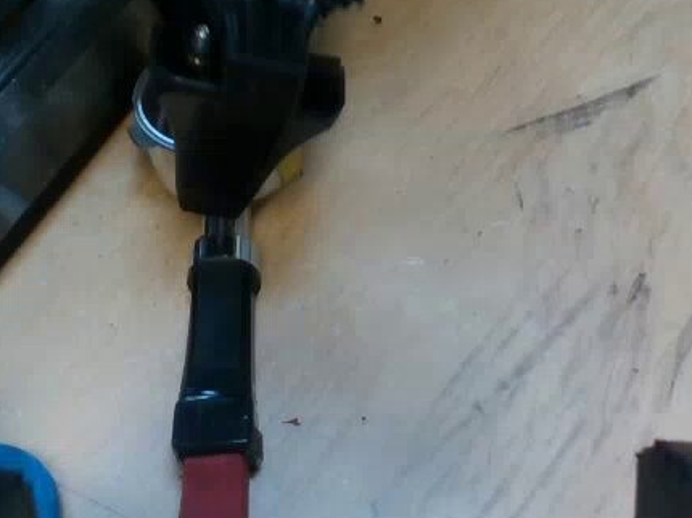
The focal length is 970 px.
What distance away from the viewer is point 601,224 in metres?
0.374

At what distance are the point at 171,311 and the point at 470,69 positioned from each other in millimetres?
162

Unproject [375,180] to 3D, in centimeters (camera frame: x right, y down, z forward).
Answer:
(1.2, -3.0, 38.3)

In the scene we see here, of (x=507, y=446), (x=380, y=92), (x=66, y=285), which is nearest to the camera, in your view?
(x=507, y=446)

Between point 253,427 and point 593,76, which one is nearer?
point 253,427

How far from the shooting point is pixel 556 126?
0.397 metres

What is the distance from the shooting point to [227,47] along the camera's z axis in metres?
0.261

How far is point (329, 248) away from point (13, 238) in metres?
0.119

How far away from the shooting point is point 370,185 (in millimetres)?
382

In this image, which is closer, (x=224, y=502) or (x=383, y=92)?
(x=224, y=502)

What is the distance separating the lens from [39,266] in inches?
14.25

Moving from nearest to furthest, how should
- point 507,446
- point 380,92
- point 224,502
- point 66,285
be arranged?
point 224,502, point 507,446, point 66,285, point 380,92

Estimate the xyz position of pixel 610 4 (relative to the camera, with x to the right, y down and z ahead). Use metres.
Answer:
(0.113, -0.109, 0.430)

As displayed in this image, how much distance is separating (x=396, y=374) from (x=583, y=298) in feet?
0.246

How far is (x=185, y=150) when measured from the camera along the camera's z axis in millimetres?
301

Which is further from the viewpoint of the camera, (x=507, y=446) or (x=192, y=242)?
(x=192, y=242)

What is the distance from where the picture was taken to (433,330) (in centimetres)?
35.1

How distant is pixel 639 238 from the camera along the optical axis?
1.216ft

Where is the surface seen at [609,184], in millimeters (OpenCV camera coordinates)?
(101, -29, 383)

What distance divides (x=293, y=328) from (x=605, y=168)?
139 mm

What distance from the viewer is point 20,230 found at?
1.211 feet

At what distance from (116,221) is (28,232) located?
33mm

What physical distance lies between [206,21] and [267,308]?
119 millimetres
